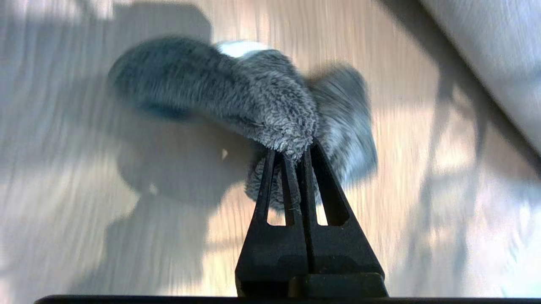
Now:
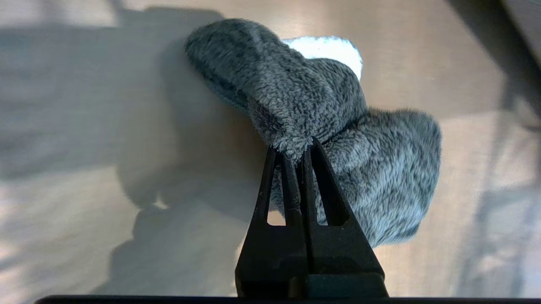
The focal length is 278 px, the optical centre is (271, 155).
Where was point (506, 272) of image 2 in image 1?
[451, 241]
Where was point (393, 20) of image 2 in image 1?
[331, 19]
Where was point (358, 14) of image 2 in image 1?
[298, 15]
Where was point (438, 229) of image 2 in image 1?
[386, 204]
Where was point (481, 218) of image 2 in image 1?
[425, 194]
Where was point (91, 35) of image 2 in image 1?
[58, 38]
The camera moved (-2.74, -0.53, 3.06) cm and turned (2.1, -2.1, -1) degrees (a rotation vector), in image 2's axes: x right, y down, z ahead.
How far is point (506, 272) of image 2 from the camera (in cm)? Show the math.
Same point in image 1: (451, 241)
Lens distortion: small
With the camera's turn undone = (451, 241) rotated by (-2.1, 2.1, 1) degrees = (467, 258)
Shift in x = 467 − 506 = -39 px
Pixels from centre = 467 − 271 = 196 px
Depth = (focal length × move right − pixels from centre × move ahead) ÷ shift = (278 × (-2.74) − 196 × 3.06) ÷ (-39) = (-761.72 − 599.76) ÷ (-39) = -1361.48 ÷ (-39) = 34.9 cm
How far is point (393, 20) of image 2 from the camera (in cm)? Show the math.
Same point in image 1: (331, 19)
Lens distortion: small
With the camera's turn undone = (331, 19) rotated by (-2.1, 2.1, 1) degrees = (343, 31)
Shift in x = 343 − 393 = -50 px
Pixels from centre = 343 − 271 = 72 px
Depth = (focal length × move right − pixels from centre × move ahead) ÷ shift = (278 × (-2.74) − 72 × 3.06) ÷ (-50) = (-761.72 − 220.32) ÷ (-50) = -982.04 ÷ (-50) = 19.6 cm
